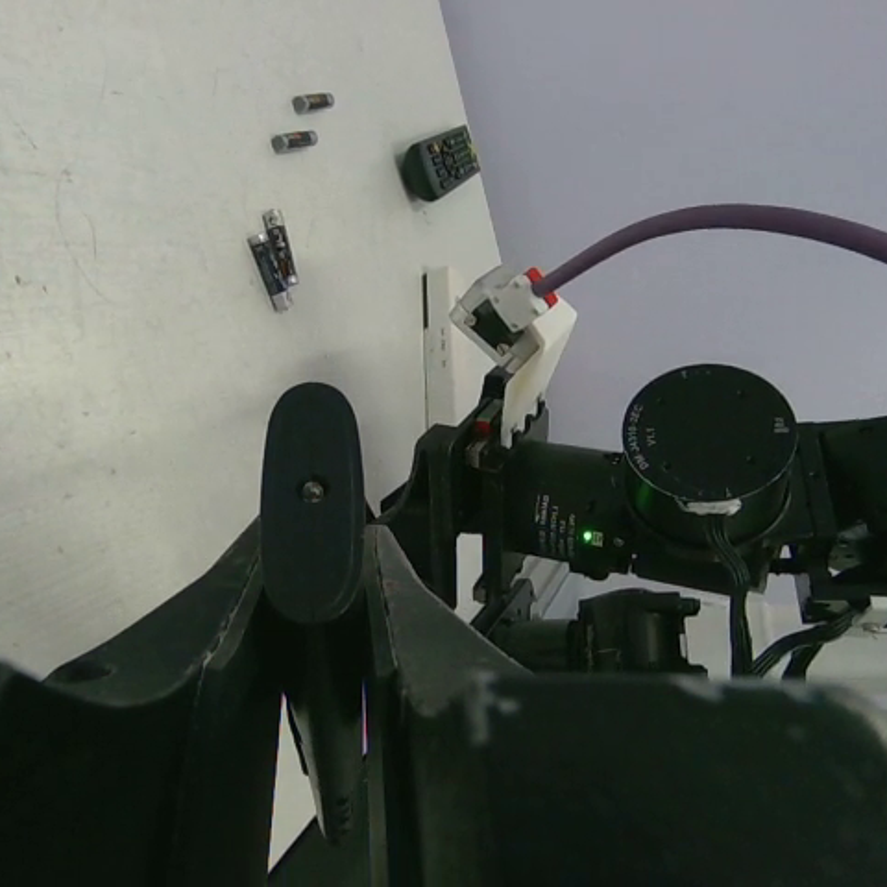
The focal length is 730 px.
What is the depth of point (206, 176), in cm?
37.0
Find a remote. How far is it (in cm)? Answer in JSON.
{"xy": [437, 165], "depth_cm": 59.0}
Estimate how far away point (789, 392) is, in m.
0.706
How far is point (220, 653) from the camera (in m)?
0.080
